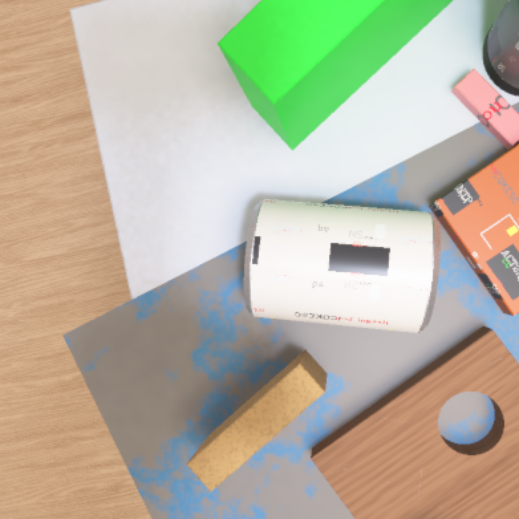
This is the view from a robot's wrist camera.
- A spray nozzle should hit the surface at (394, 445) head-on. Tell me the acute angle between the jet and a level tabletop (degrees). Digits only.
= 90
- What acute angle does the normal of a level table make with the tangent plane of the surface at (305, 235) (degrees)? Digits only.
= 66
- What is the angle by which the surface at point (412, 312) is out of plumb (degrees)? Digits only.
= 51
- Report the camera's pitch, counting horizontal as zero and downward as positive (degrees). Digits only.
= 83
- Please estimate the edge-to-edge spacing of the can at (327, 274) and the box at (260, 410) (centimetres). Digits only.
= 2
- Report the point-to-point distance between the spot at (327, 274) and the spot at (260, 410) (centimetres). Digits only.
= 9
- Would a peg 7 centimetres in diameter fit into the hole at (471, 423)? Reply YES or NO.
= NO.
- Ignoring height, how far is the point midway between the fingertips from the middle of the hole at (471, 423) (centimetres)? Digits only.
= 12
